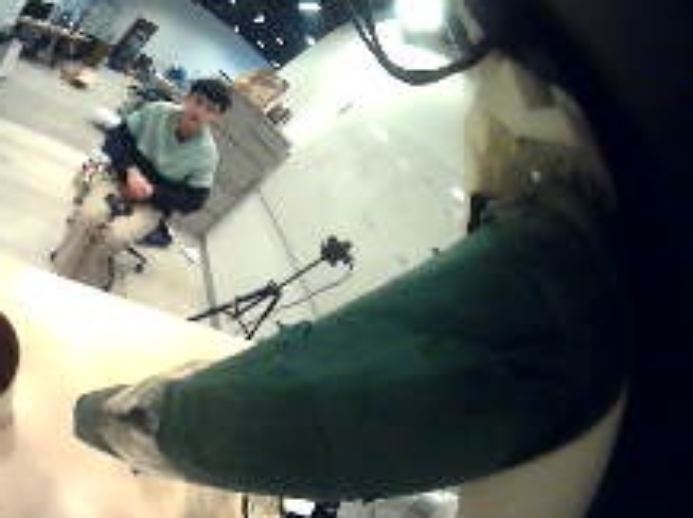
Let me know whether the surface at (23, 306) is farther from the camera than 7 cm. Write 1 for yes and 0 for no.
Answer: 1
